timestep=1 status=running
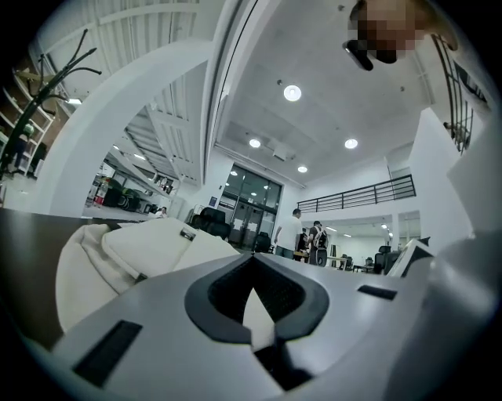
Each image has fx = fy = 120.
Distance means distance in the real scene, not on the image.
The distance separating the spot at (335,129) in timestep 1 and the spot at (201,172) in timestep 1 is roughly 18.8 feet.
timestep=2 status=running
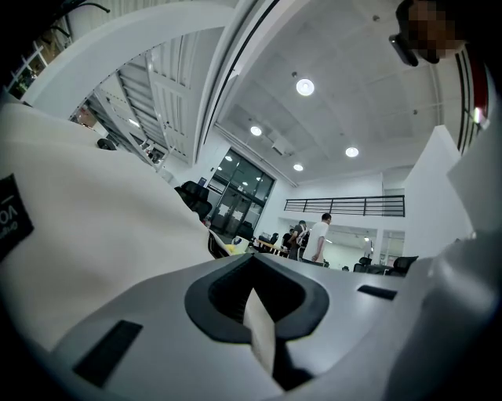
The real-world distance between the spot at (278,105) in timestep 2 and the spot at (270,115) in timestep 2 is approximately 2.1 feet.
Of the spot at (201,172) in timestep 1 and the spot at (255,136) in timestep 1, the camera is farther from the spot at (255,136) in timestep 1.
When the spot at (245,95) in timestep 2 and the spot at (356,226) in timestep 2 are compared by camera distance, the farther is the spot at (245,95) in timestep 2.
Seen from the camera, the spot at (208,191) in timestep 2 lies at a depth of 4.6 feet.
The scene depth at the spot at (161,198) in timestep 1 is 15.0 feet.
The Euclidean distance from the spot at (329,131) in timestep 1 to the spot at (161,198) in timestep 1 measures 26.2 feet.
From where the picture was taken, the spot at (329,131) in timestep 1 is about 14.0 feet away.
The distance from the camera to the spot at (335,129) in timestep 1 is 13.3 feet.
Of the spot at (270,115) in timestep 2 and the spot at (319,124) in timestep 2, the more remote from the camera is the spot at (270,115) in timestep 2.
